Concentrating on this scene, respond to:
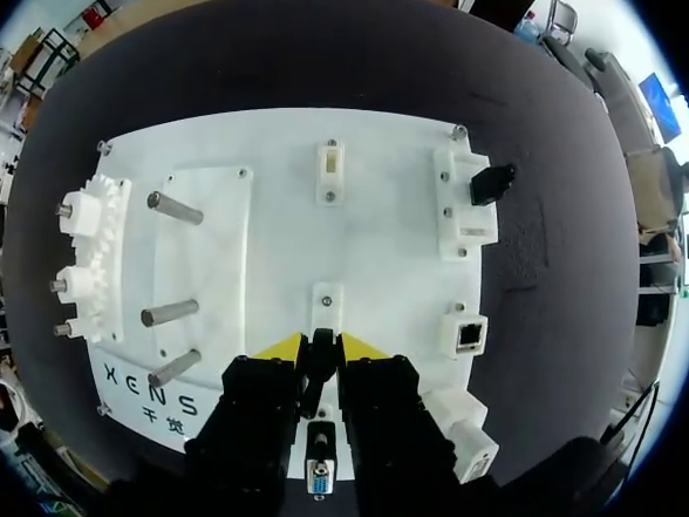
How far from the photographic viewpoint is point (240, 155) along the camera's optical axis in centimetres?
13.0

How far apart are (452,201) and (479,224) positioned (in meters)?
0.020

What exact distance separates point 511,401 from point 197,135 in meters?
0.314

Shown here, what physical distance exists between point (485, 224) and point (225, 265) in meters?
0.141

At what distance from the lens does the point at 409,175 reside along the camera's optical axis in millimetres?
137

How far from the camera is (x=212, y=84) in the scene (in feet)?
0.451

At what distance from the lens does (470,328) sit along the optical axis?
118 mm

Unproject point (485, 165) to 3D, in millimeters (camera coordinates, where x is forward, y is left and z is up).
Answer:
(119, -82, 52)

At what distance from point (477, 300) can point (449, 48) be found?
0.225 m

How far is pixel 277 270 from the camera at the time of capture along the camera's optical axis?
5.11 inches

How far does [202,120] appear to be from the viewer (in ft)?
0.422

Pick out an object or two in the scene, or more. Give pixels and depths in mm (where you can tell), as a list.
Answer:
- slim black lead (321,372): 100 mm
- small white block (326,306): 129 mm
- blue-faced multi-pin plug (321,478)
- Ethernet socket (469,331): 118 mm

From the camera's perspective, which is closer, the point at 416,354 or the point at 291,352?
the point at 291,352

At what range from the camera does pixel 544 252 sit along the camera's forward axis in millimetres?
154

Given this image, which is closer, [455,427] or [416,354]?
[455,427]

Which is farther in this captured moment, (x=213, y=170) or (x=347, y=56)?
(x=347, y=56)

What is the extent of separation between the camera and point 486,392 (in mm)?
146

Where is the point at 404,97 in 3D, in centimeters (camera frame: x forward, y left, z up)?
(14.9, -4.5, 11.5)
